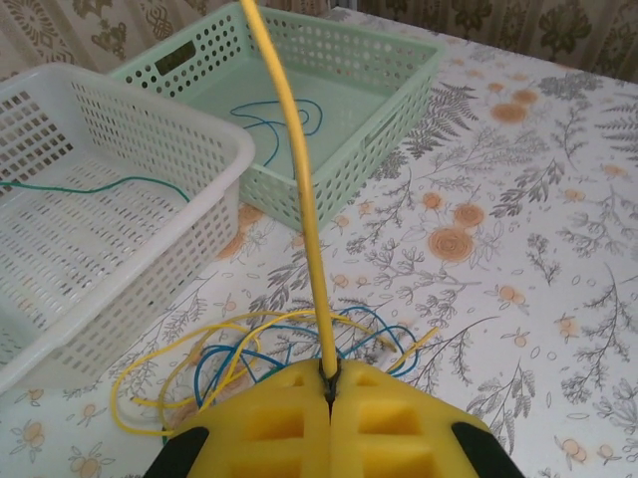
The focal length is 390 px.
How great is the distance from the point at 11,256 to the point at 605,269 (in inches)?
22.47

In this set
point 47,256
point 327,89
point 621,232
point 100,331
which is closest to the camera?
point 100,331

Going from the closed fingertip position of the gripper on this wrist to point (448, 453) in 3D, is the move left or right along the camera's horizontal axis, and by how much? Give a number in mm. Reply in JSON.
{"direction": "right", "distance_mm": 17}

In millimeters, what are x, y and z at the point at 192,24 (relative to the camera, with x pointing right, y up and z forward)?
(-177, 295, 527)

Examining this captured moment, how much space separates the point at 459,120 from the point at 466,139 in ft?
0.117

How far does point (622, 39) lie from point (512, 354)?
468mm

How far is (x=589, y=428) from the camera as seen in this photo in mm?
254

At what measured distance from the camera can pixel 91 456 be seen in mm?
278

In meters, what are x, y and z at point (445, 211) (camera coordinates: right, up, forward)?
(0.121, 0.028, 0.382)

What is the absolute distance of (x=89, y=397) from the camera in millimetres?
305

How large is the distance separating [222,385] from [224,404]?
24.5 cm

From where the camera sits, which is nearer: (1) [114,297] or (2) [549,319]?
(1) [114,297]

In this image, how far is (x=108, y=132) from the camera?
0.452 metres

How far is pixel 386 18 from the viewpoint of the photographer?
2.363 feet

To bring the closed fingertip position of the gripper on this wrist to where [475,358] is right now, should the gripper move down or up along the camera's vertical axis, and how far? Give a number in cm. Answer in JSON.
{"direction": "down", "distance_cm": 5.5}

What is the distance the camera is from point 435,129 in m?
0.459

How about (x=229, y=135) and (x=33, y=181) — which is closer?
(x=229, y=135)

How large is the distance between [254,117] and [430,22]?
1.251 feet

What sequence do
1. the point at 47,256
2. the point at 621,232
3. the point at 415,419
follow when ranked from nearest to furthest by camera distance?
the point at 415,419 < the point at 621,232 < the point at 47,256

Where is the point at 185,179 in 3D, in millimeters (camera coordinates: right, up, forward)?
(-142, 63, 404)

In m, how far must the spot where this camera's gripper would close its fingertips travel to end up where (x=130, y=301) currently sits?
0.236

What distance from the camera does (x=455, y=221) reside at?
37.3 centimetres

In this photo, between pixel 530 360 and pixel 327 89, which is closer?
pixel 530 360

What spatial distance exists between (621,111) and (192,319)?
0.518 metres

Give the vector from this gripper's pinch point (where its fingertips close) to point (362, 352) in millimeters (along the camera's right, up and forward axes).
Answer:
(29, -54, 211)

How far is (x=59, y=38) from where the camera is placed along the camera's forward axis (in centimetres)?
46.1

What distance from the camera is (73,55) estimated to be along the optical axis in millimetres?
479
